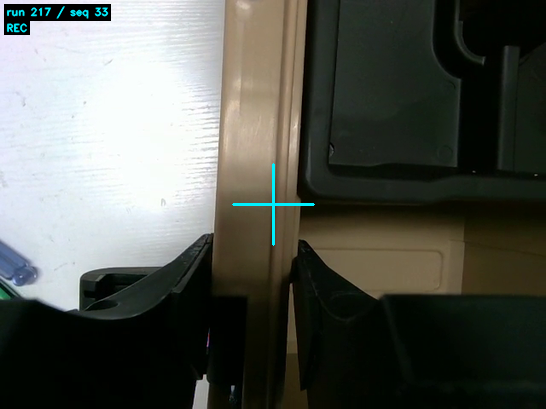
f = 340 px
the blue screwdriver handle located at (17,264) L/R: Left.
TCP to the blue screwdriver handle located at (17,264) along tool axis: 0.040 m.
